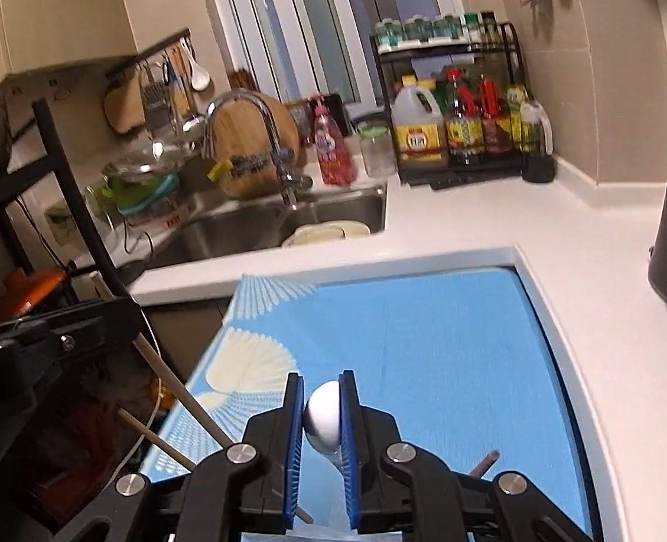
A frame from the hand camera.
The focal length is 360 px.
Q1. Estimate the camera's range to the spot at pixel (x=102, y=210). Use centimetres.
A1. 104.4 cm

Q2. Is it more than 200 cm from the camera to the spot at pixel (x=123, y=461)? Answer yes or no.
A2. No

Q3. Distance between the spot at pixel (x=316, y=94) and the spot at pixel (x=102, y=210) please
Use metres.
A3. 0.802 m

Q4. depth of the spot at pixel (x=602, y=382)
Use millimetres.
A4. 287 mm

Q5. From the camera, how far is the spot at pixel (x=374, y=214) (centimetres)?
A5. 94.7 cm

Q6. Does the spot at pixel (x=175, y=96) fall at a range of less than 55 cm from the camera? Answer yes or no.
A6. No

